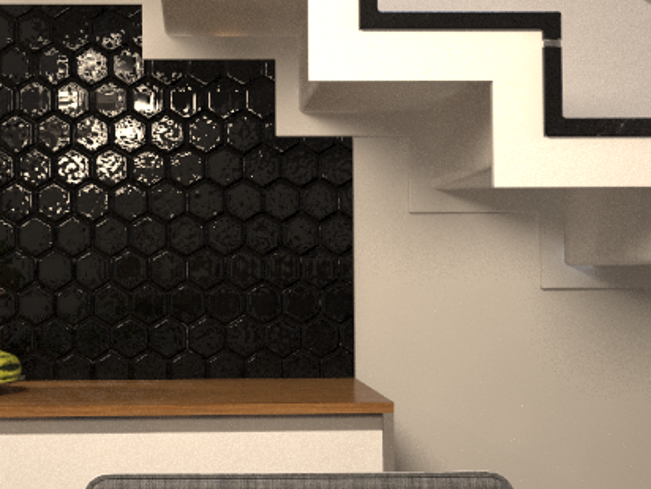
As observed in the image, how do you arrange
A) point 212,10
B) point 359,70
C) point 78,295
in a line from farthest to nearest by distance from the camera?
point 78,295 → point 212,10 → point 359,70

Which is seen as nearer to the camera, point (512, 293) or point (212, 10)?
point (212, 10)

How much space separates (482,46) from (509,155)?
0.18m

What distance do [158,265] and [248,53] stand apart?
1.66 ft

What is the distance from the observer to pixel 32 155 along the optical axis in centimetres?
304

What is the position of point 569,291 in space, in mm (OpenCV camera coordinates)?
(543, 106, 3161)

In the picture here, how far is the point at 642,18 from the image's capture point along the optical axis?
3191 mm

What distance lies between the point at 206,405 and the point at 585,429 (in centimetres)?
105

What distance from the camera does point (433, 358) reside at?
313 centimetres

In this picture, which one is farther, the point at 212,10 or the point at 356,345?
the point at 356,345

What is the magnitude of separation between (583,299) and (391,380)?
18.4 inches

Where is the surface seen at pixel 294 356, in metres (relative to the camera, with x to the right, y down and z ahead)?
(-0.07, 0.25, 3.08)

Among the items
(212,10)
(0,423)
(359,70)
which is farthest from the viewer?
(212,10)

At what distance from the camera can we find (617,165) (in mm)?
2258

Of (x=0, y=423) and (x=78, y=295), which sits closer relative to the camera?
(x=0, y=423)

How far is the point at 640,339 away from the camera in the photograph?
317 centimetres

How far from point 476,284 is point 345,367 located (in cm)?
35

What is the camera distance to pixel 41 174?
3.04m

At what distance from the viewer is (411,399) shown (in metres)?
3.12

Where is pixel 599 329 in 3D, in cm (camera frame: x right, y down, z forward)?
(61, 19, 317)

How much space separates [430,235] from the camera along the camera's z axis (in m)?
3.13

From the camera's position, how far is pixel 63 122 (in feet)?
9.99

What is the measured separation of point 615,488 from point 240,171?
3.58 ft
